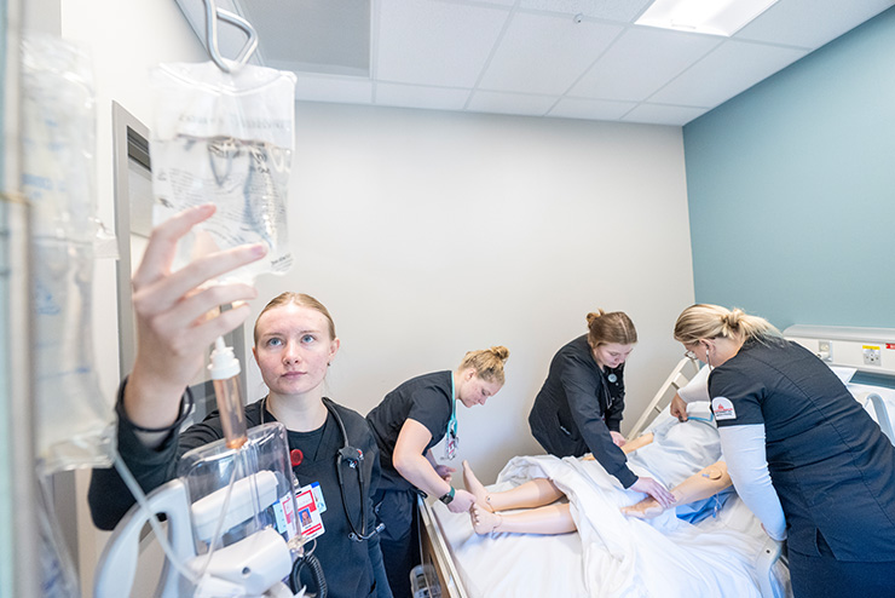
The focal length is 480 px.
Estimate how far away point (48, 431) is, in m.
0.34
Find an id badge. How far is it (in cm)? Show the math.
Location: (309, 511)
Edge pixels: (307, 486), (311, 539)
Size in the image = √((311 - 307)² + (539 - 486)²) = 53 px
Real size ≈ 8.7 cm
Distance from the camera = focal length · real size / size in the image = 480 · 8.7 / 53 = 78.8 cm
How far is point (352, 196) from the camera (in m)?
2.12
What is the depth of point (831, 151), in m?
1.82
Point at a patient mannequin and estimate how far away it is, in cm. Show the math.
Location: (558, 510)
Edge pixels: (471, 512), (729, 481)
Size in the image = √((729 - 471)² + (512 - 481)²) = 260 px
Real size ≈ 80.5 cm
Distance from the camera = focal length · real size / size in the image = 480 · 80.5 / 260 = 148.6 cm
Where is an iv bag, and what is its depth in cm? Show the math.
Location: (62, 254)
Edge pixels: (47, 36), (73, 465)
Size in the image = √((73 - 47)² + (465 - 36)²) = 430 px
Real size ≈ 30.9 cm
Distance from the camera = focal length · real size / size in the image = 480 · 30.9 / 430 = 34.5 cm
